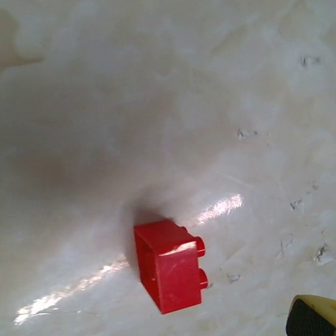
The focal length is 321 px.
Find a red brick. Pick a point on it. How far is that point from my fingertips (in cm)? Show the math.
Where the fingertips would meet: pixel (130, 309), depth ≈ 9.4 cm
Red brick: pixel (170, 266), depth ≈ 13.4 cm
Ahead = object depth − fingertip depth = 13.4 − 9.4 = 4.0 cm
Right of the fingertips ≈ 1.7 cm
Down from the fingertips ≈ -0.3 cm
Distance = √(ahead² + right² + down²) = √(4.0² + 1.7² + (-0.3)²) = 4.4 cm
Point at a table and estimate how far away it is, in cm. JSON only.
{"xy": [37, 118], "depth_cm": 13.9}
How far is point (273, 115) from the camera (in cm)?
16.9
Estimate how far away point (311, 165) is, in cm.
18.1
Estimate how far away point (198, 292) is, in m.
0.141
